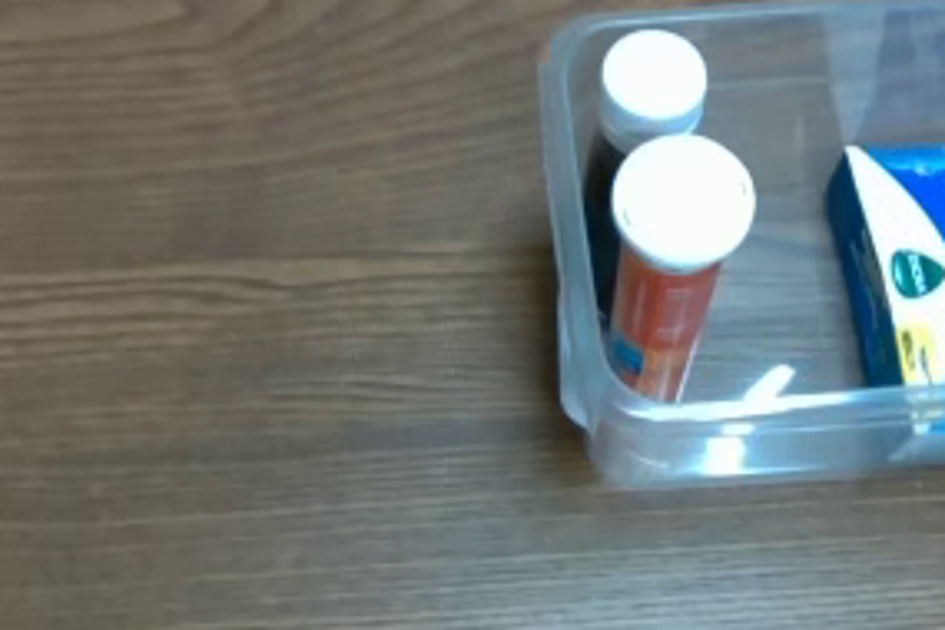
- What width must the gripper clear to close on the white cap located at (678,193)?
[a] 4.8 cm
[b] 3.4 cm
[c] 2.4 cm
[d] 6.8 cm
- b
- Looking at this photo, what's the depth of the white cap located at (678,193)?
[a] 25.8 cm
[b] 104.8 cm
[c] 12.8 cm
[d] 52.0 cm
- a
